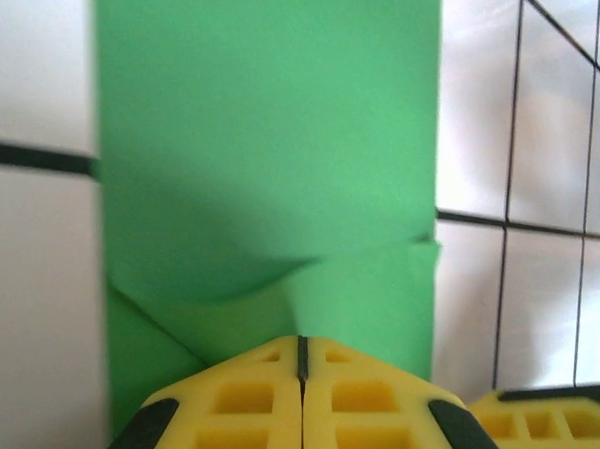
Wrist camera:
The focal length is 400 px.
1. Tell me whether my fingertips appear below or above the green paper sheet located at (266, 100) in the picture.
below
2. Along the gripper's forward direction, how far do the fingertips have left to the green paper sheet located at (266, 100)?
2.2 cm
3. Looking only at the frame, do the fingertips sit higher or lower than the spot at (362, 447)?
higher
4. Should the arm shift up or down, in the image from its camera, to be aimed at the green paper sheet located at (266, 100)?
up
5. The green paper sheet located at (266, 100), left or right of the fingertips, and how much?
0.8 cm left
